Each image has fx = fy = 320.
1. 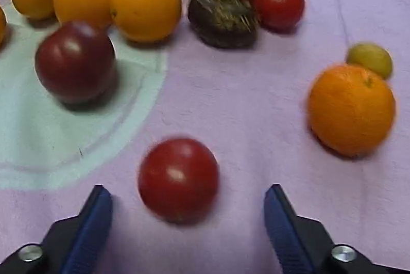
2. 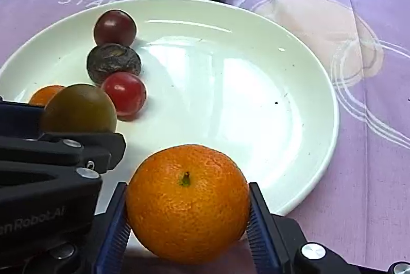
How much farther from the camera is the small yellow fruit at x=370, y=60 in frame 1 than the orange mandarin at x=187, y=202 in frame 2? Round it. 6 cm
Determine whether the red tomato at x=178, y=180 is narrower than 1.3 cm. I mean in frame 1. no
